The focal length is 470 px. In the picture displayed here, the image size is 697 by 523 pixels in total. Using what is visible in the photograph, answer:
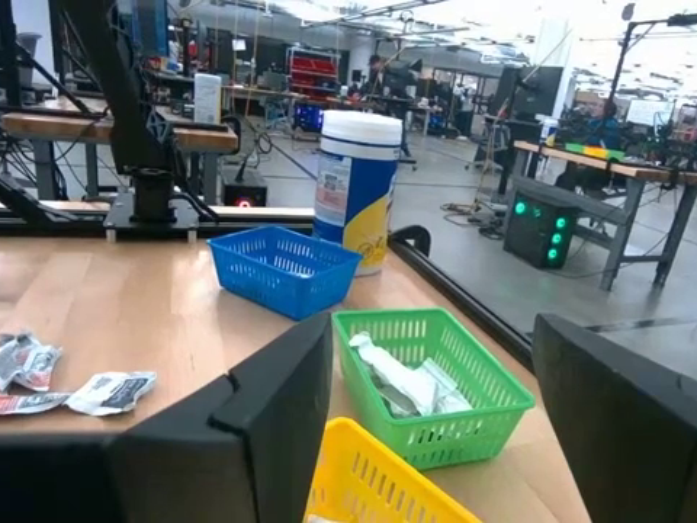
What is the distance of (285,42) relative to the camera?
387.6 cm

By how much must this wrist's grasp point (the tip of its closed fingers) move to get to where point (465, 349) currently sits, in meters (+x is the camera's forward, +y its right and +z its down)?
(0.307, 0.086, 0.060)

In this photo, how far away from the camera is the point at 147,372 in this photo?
0.411m

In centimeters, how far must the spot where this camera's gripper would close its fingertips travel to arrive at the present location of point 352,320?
31.6

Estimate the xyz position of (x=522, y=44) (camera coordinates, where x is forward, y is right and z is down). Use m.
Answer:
(4.036, 1.531, -1.911)

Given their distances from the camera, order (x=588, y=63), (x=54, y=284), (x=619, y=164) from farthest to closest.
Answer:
1. (x=588, y=63)
2. (x=619, y=164)
3. (x=54, y=284)

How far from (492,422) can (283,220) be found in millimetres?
569

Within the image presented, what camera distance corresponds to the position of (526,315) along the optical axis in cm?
228.1

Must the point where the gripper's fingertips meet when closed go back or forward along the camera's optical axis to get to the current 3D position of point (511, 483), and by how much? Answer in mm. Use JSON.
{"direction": "forward", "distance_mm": 238}

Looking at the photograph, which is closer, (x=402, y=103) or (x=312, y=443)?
(x=312, y=443)

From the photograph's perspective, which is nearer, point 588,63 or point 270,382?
point 270,382

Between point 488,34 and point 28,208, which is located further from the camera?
point 488,34

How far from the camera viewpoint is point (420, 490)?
245 mm

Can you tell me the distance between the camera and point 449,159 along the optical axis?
4.592 metres

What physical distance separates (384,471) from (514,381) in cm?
14.6

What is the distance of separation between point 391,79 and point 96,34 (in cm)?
395.0

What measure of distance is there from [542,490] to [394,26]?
171.69 inches

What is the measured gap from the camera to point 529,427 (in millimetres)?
407

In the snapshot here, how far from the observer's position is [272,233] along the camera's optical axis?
2.171ft

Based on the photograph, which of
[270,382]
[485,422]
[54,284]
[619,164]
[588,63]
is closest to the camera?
[270,382]

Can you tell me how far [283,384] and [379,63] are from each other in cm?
440.2

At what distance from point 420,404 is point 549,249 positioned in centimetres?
284.6

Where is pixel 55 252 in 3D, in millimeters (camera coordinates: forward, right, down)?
(630, -373, -12)

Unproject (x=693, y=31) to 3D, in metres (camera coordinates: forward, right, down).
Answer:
(3.211, 2.499, -1.670)

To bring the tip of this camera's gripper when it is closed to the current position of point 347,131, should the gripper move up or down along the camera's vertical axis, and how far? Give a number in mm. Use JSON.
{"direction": "up", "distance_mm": 185}

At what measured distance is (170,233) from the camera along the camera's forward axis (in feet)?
2.344

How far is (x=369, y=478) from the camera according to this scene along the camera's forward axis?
0.881ft
